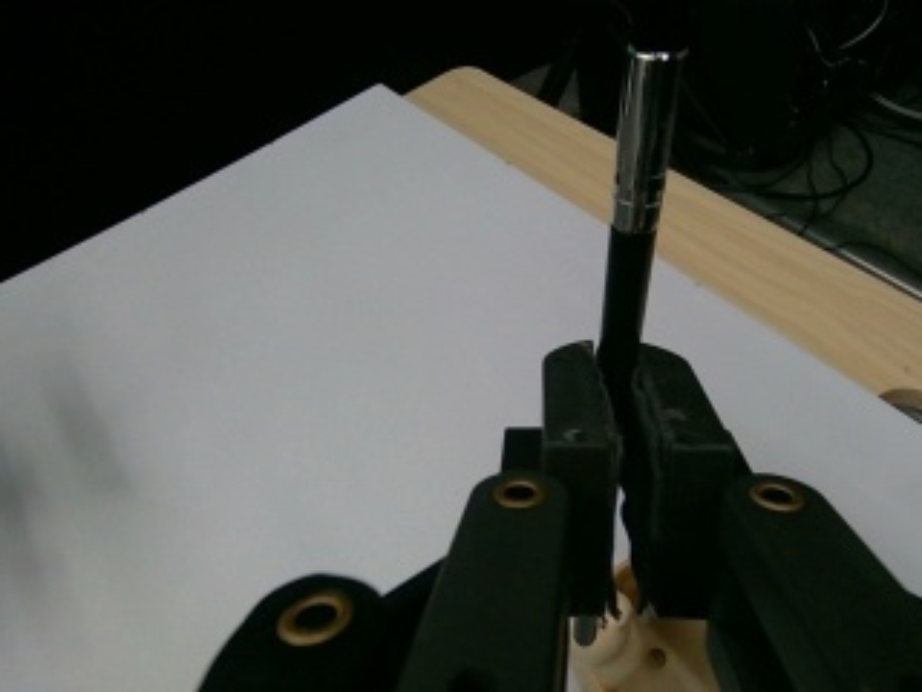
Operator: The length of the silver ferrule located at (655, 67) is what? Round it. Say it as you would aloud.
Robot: two centimetres
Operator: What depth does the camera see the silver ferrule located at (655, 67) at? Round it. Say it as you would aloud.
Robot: seven centimetres
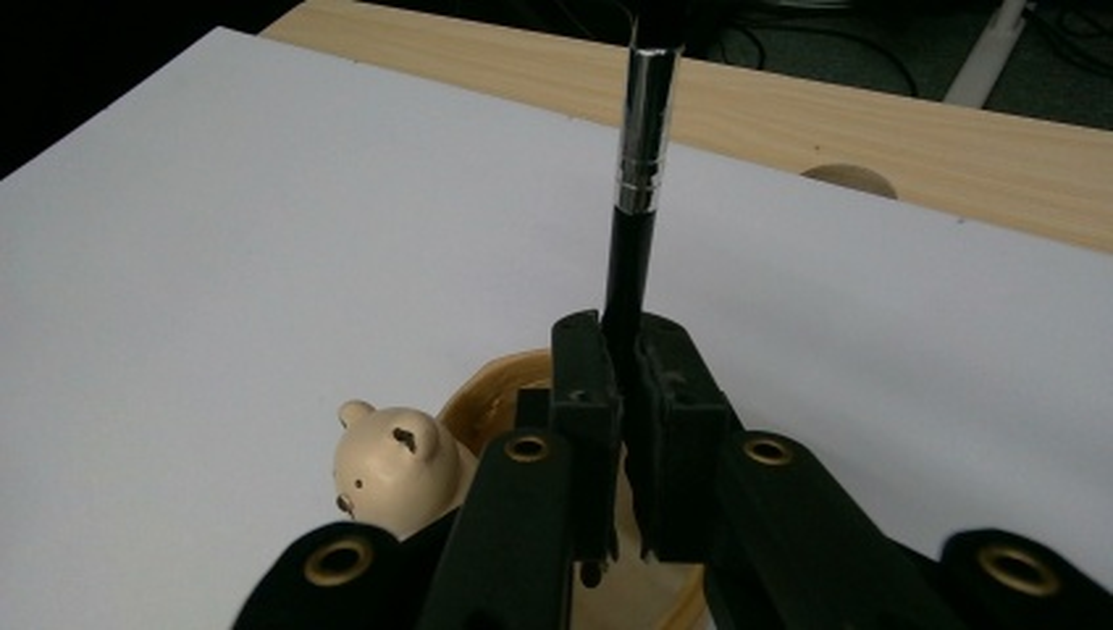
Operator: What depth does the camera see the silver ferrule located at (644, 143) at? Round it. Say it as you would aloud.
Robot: eight centimetres
